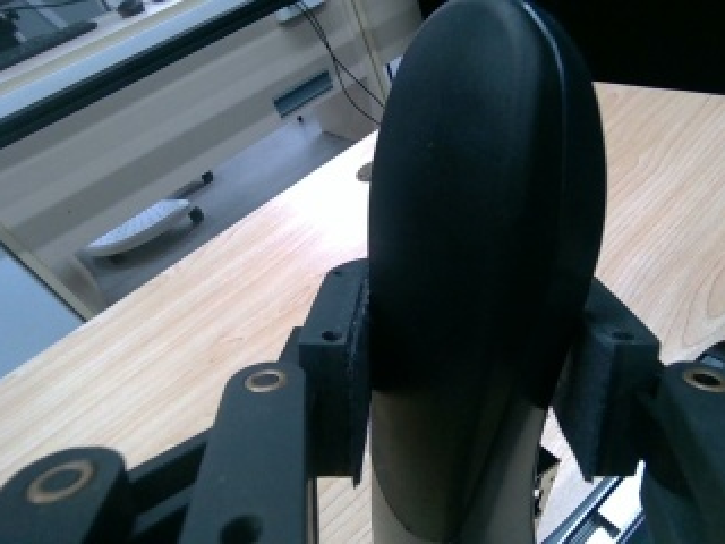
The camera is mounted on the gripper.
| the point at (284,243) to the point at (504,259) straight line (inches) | 18.2 |
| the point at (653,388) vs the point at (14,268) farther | point at (14,268) |
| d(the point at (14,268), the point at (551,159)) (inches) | 59.7 |
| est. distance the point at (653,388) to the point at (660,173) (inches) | 15.8 |
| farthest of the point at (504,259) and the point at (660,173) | point at (660,173) |
